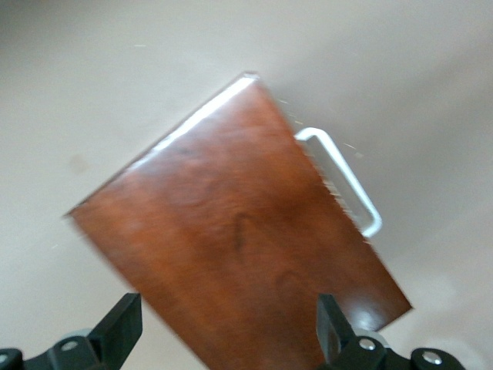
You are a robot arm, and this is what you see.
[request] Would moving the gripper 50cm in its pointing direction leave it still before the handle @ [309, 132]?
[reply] No
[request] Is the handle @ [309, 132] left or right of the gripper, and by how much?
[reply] The lateral offset of the handle @ [309, 132] from the gripper fingertips is 8.8cm to the right.
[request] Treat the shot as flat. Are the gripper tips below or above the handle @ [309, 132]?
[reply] The gripper tips appear below the handle @ [309, 132] in the shot.
